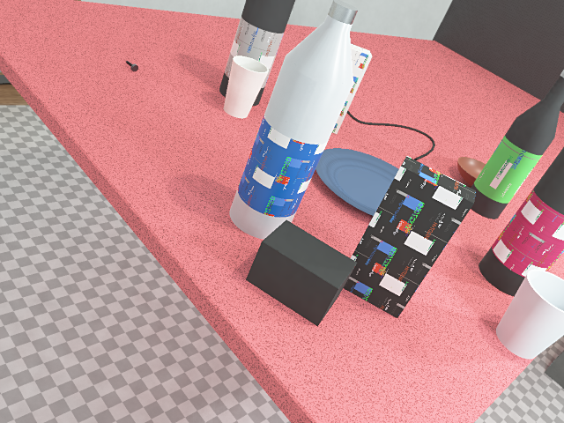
range to the spot at (508, 156) (cm) ... 97
depth reading for the cup near (534, 315) (cm) ... 67
the box near (300, 271) z distance from camera (cm) ... 60
